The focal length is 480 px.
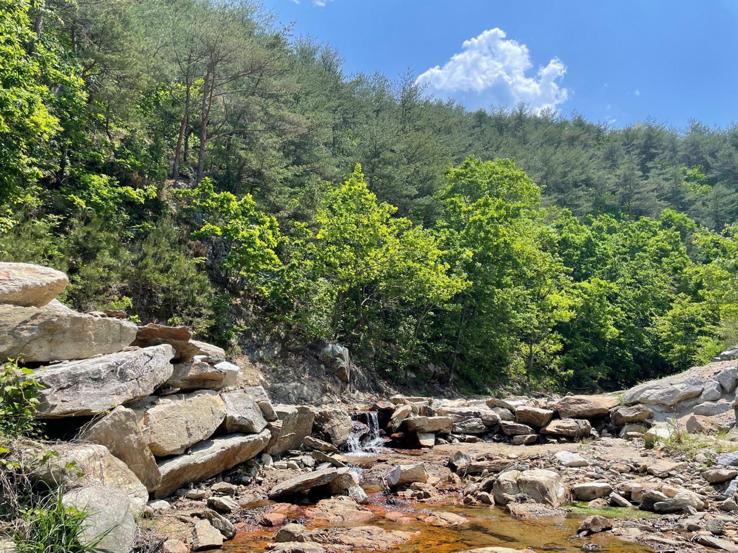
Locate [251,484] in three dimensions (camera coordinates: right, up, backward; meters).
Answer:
(-2.15, -3.81, -8.73)

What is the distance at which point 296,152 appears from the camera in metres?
27.1

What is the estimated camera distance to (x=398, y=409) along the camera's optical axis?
14461 mm

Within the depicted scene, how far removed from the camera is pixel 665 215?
57562mm

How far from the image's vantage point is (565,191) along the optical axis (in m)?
57.0

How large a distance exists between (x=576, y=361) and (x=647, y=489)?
28.0 meters

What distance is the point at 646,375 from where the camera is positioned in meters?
36.7

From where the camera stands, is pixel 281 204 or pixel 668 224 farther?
pixel 668 224

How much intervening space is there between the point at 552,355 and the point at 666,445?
74.4 ft

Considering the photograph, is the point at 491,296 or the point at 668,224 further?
the point at 668,224

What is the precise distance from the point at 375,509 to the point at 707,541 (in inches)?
177

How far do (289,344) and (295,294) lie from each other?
6.71ft

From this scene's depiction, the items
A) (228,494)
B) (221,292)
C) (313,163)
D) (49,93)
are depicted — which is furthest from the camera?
(313,163)

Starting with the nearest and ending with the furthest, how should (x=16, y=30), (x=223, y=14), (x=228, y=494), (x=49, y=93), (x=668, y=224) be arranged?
(x=228, y=494), (x=16, y=30), (x=49, y=93), (x=223, y=14), (x=668, y=224)

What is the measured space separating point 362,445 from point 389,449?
2.43 feet

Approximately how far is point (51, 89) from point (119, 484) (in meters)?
15.5

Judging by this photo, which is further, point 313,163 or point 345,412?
point 313,163

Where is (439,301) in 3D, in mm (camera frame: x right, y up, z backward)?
(3397, -1186, -23031)

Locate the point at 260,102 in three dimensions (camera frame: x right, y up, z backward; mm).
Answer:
(-5156, 8301, -22688)

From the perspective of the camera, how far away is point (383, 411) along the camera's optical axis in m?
14.8

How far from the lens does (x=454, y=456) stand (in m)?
10.9

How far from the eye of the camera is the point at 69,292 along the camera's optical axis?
508 inches

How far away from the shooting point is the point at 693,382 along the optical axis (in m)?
13.0
